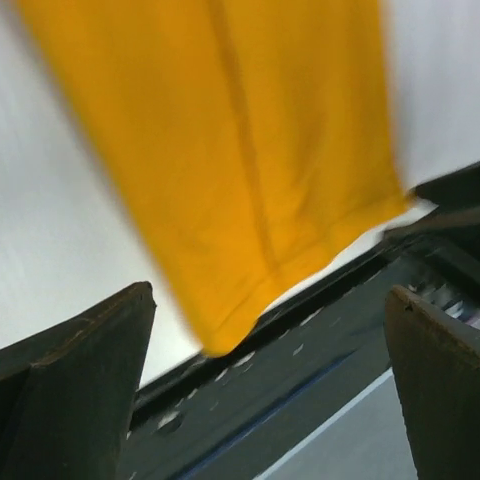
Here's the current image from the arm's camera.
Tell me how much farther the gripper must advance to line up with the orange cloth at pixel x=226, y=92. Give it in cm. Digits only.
13.2
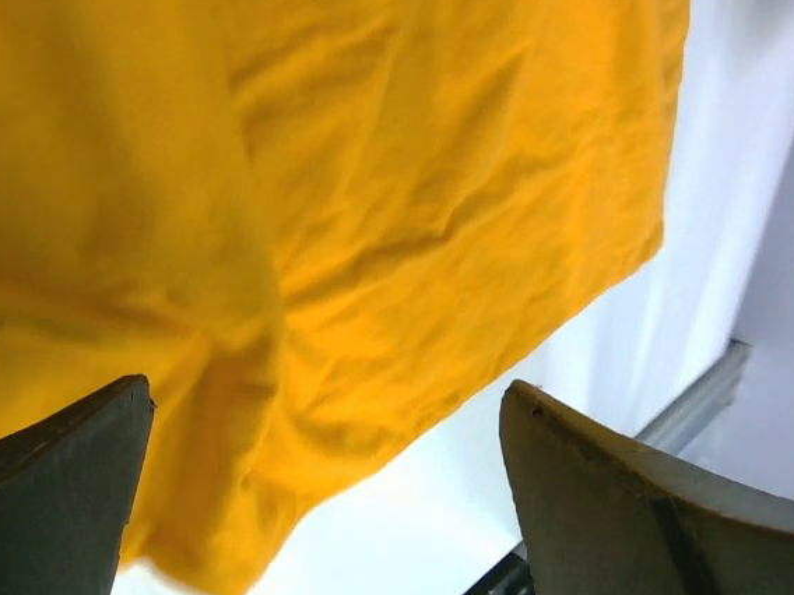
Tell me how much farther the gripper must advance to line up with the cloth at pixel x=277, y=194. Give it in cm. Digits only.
6.5
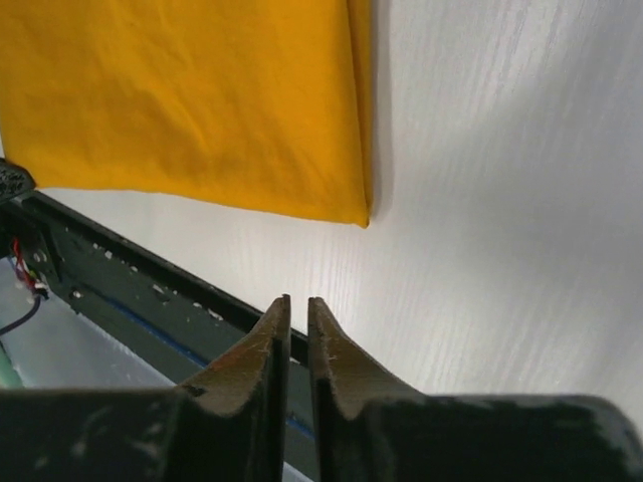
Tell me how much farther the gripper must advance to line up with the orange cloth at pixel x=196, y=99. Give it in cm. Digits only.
11.4
